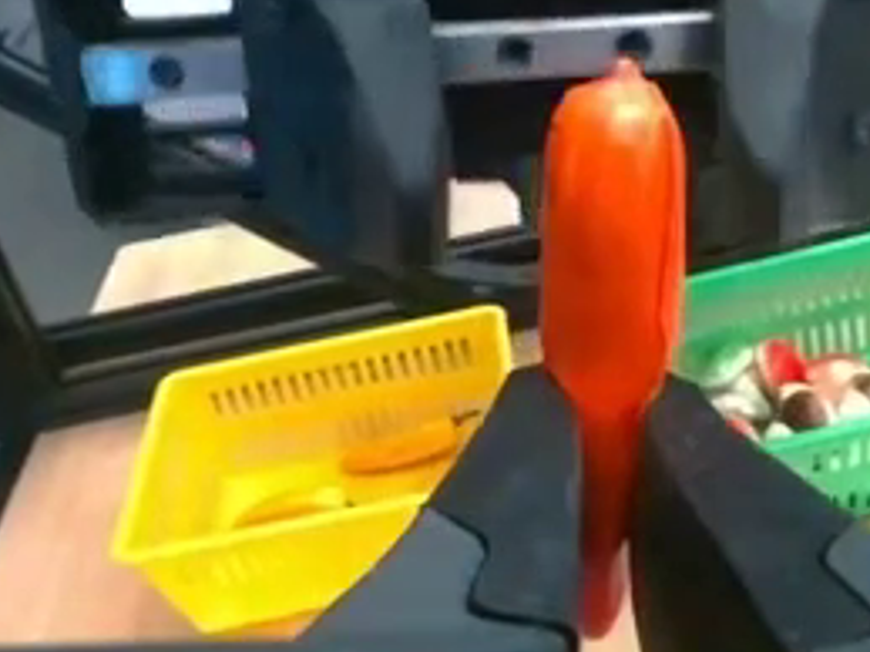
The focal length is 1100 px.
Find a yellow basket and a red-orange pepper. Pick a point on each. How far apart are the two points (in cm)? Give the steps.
Yellow basket: pixel (260, 415), depth ≈ 48.1 cm
Red-orange pepper: pixel (613, 159), depth ≈ 9.4 cm
Gap across the image ≈ 14.9 cm
Depth gap = 48.1 - 9.4 = 38.7 cm
Distance = √(gap across the image² + depth gap²) = √(14.9² + 38.7²) = 41.5 cm
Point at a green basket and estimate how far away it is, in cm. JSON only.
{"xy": [864, 297], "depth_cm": 47.0}
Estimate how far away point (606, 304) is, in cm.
9.6
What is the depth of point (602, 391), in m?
0.097
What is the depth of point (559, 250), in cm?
9.7
